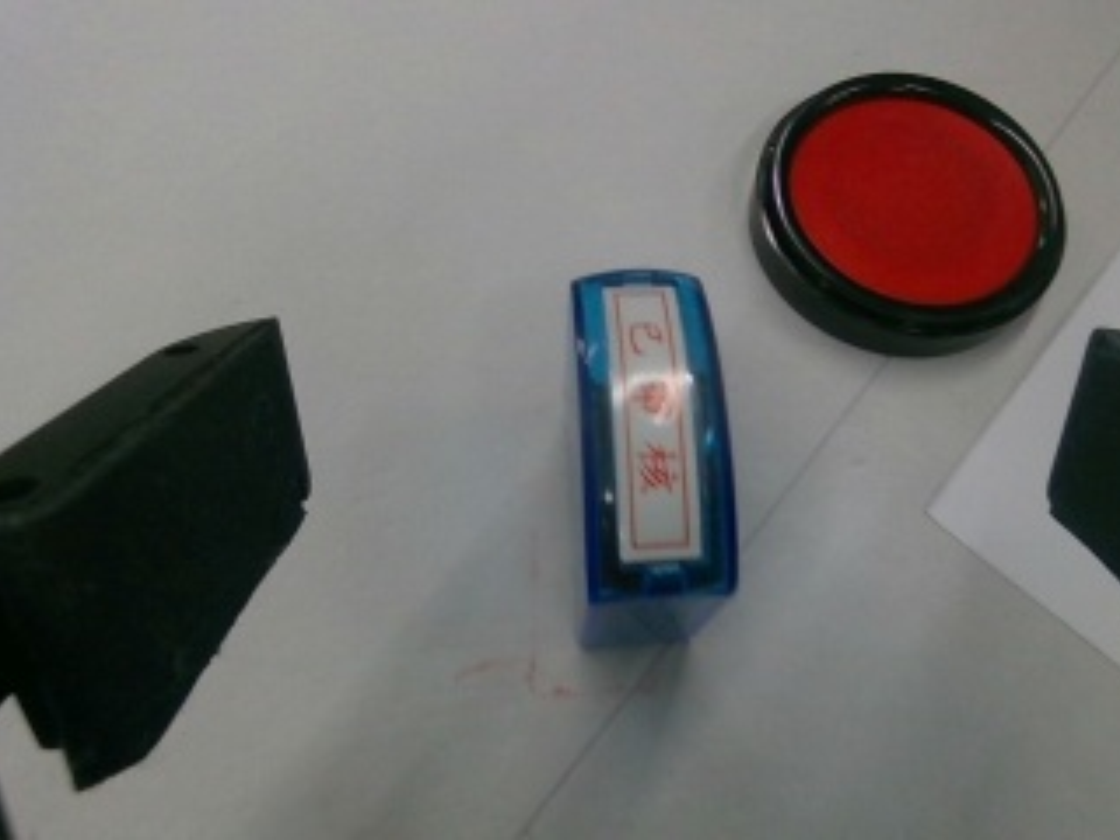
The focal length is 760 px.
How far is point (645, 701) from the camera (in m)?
0.138
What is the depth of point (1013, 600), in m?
0.147
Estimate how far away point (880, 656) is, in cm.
14.3
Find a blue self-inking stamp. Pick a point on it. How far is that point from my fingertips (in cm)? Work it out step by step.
Where the fingertips would meet: pixel (660, 387), depth ≈ 10.8 cm
Blue self-inking stamp: pixel (656, 428), depth ≈ 9.7 cm
Forward = object depth - fingertip depth = 9.7 - 10.8 = -1.1 cm
Right of the fingertips ≈ -0.1 cm
Down from the fingertips ≈ 0.6 cm
Distance = √(forward² + right² + down²) = √((-1.1)² + (-0.1)² + 0.6²) = 1.3 cm
